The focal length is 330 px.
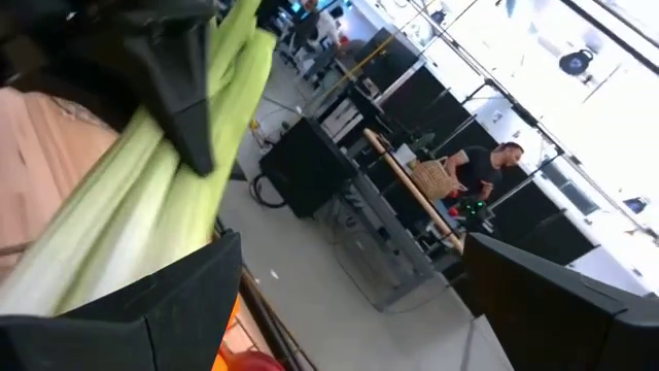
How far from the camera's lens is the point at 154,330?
0.060m

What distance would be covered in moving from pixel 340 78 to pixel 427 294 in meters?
2.457

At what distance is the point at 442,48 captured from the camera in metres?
3.826

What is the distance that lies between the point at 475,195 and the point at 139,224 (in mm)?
2880

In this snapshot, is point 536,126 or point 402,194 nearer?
point 402,194

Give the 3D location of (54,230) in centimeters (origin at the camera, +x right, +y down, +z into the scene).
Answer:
(-9.9, 1.5, 12.0)

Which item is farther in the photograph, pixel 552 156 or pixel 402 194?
pixel 552 156

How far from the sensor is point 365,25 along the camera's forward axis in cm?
414.5

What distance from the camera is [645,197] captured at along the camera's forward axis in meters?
3.407

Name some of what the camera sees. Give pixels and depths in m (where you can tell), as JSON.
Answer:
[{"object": "person", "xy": [484, 166]}, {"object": "leek", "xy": [125, 227], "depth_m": 0.133}]

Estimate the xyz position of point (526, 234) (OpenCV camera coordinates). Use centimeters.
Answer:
(223.2, 52.4, 370.4)

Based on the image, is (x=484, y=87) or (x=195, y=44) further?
(x=484, y=87)

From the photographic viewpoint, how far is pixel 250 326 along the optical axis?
45.6 centimetres

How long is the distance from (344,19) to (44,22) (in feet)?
15.027

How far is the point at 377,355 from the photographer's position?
222.3cm

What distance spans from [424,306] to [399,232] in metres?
1.170

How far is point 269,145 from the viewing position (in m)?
3.135

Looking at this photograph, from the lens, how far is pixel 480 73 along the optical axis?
12.203ft
